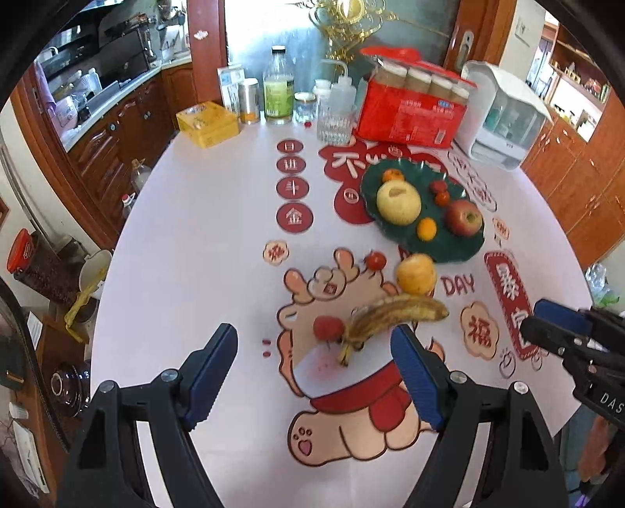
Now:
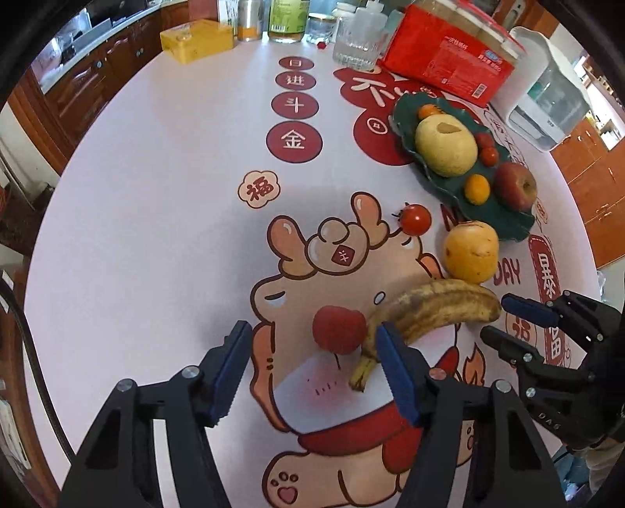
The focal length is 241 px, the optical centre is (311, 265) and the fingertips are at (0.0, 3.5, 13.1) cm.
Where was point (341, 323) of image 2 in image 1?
[328, 325]
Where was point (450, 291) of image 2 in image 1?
[396, 301]
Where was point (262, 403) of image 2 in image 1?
[287, 378]
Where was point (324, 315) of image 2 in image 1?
[318, 322]
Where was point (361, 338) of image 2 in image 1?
[341, 334]
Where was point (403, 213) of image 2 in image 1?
[367, 259]
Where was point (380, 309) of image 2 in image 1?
[352, 316]
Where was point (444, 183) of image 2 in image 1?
[403, 229]
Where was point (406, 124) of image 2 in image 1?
[371, 191]
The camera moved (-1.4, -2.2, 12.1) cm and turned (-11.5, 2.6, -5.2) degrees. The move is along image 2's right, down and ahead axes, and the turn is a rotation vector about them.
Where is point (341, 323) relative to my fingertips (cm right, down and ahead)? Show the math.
In image 1: (328, 325)
Lens distortion: small
Corrected for the turn = (328, 325) rotated by (11.5, -2.6, 5.2) degrees = (314, 276)
Shift in y = 276 - 323 = -47 px
Pixels from centre = 276 - 265 = 11 px
Depth = (focal length * move down - pixels from centre * move ahead) / shift = (241 * (-2.2) - 11 * 12.1) / (-47) = (-530.2 - 133.1) / (-47) = -663.3 / (-47) = 14.1 cm
Right of the camera = (x - centre x) * depth / focal length = (341 - 311) * 14.1 / 241 = 1.8 cm
Down from the camera = (y - centre y) * depth / focal length = (323 - 265) * 14.1 / 241 = 3.4 cm
From the fingertips = (right, down, depth) - fingertips = (1.8, 3.4, 14.1) - (0.0, 3.5, 13.1) = (1.8, -0.1, 1.0) cm
Between the fingers? maybe
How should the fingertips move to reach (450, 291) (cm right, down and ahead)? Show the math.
In image 1: (396, 301)
Lens distortion: too large to triangulate
Depth ~ 14.9 cm
Right of the camera ~ 9.9 cm
Down from the camera ~ 1.9 cm
From the fingertips = (right, down, depth) - fingertips = (9.9, 1.9, 14.9) - (0.0, 3.5, 13.1) = (9.9, -1.6, 1.8) cm
Between the fingers? no
